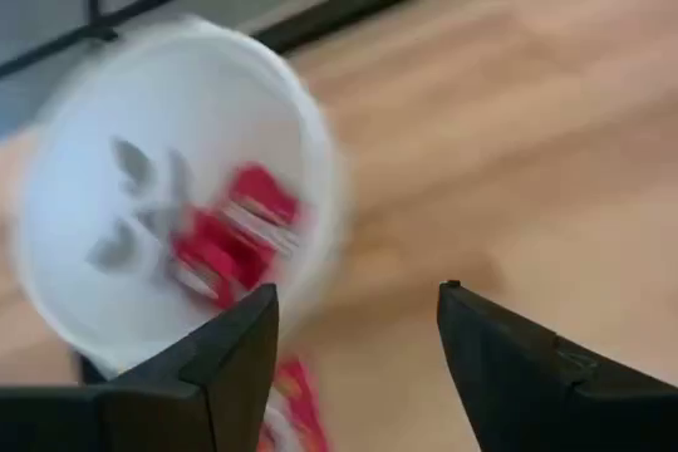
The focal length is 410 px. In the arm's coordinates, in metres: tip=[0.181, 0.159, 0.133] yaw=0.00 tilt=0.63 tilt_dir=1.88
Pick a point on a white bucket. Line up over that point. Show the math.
White bucket: at (175, 188)
Where the gripper would land: (391, 318)
Error right in the picture ≈ -0.127 m
Error up in the picture ≈ 0.079 m
Picture right, in the arm's axes = (cos(yaw), sin(yaw)) = (cos(0.00), sin(0.00)) = (1.000, 0.000)
Picture up, in the arm's axes = (-sin(yaw), cos(yaw)) = (0.000, 1.000)
Move = error right × picture right + error up × picture up = -0.127 × (1.000, 0.000) + 0.079 × (0.000, 1.000) = (-0.127, 0.079) m
Goal = tip + move = (0.181, 0.159) + (-0.127, 0.079) = (0.054, 0.238) m
Length of the move = √((-0.127)² + 0.079²) = 0.150 m
Lined up before moving (within 0.02 m)? 0.150 ≥ 0.02, so no
